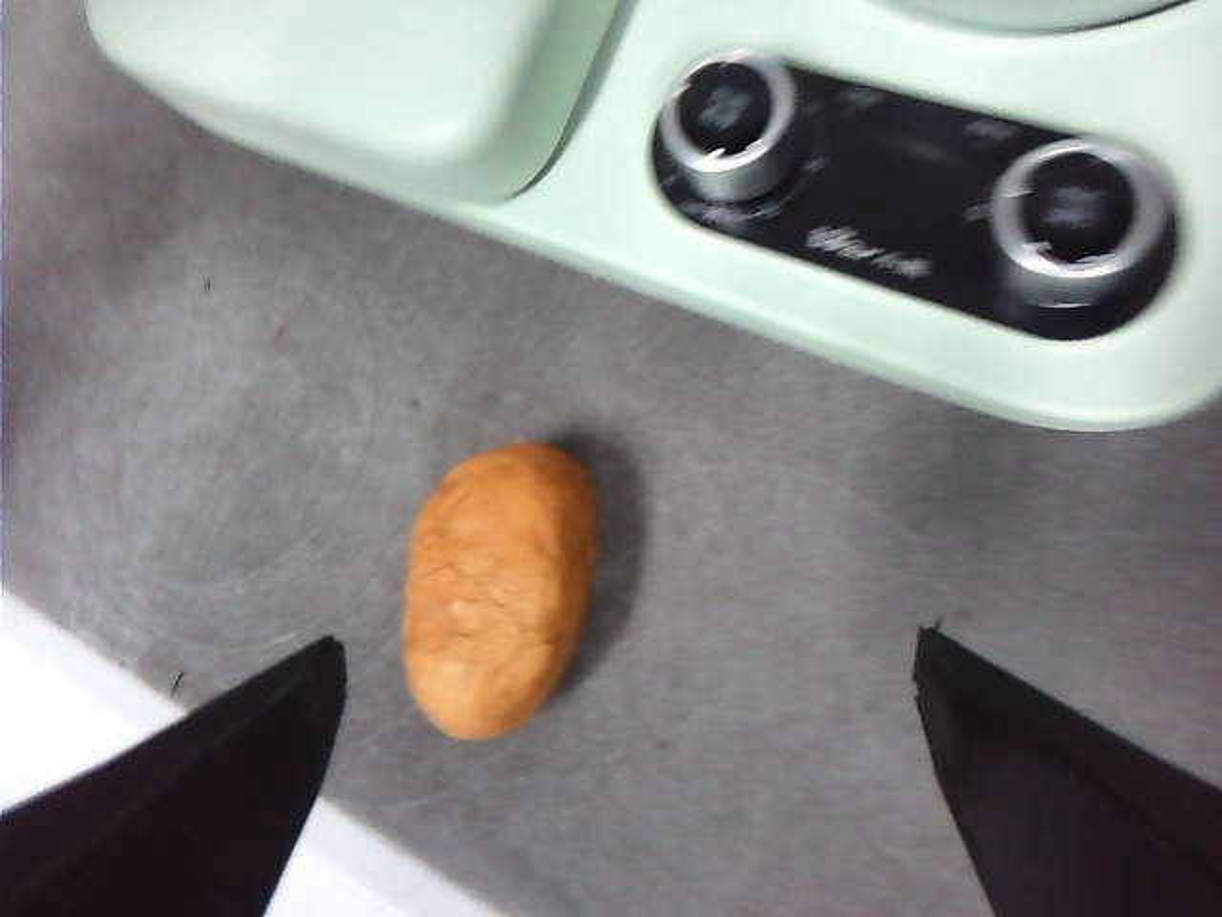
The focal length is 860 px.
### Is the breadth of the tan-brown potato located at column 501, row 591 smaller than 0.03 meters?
no

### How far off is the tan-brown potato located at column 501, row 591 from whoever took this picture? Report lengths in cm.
Looks like 25.1 centimeters.

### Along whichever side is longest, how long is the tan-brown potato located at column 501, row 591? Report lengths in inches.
That's around 3.4 inches.

